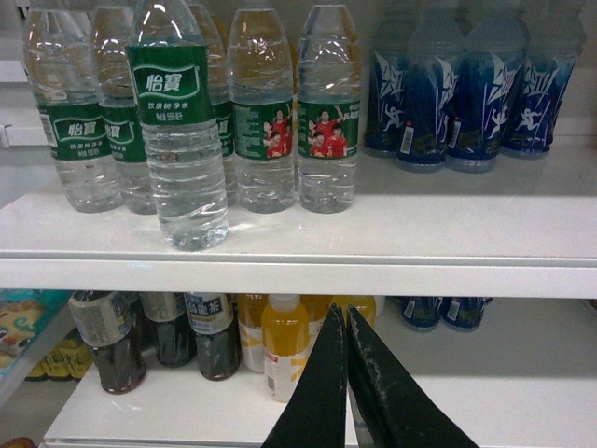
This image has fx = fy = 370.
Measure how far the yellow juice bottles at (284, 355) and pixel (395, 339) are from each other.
24.7 centimetres
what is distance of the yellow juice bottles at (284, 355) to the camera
47.9 centimetres
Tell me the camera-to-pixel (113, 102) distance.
34.6 centimetres
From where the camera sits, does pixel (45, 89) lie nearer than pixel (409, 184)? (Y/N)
Y
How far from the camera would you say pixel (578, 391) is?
55.3 centimetres
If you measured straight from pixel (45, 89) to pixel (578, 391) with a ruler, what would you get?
78.1 centimetres
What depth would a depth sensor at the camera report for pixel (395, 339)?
64.4 centimetres
